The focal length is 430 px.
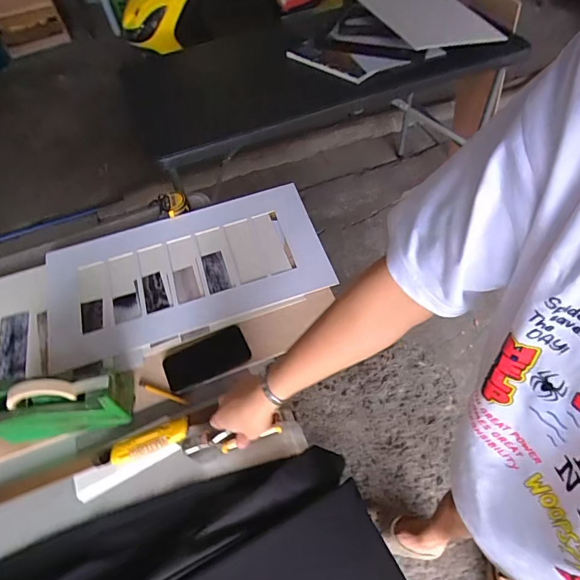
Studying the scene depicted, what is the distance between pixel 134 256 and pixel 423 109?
1964 millimetres

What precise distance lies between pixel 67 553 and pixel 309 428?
88.3 centimetres

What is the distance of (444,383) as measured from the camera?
146.6 centimetres

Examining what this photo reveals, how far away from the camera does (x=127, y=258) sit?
902 millimetres

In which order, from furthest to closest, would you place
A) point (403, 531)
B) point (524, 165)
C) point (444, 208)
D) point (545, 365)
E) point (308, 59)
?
1. point (308, 59)
2. point (403, 531)
3. point (444, 208)
4. point (545, 365)
5. point (524, 165)

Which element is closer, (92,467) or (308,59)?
(92,467)

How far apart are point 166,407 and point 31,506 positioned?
0.796 feet

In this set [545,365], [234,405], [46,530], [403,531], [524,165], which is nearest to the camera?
[524,165]

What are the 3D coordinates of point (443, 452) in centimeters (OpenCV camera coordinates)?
(47.7, 50.3, 132.7)

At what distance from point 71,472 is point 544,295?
711mm

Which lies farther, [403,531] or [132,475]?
[403,531]

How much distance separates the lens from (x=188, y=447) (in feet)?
2.04

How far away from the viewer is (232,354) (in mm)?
786

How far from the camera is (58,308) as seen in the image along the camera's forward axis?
85.3 centimetres

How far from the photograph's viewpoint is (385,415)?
141.0cm

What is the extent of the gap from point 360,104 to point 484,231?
1063mm

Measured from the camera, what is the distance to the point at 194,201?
1010 mm

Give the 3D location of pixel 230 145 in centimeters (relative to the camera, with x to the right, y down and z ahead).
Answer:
(-16.5, -40.3, 119.3)

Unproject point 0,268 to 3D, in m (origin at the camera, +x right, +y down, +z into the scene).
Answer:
(-0.621, -0.047, 0.918)

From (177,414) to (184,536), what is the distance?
18.6 centimetres

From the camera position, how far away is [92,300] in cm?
86.4

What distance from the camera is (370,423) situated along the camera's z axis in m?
1.40
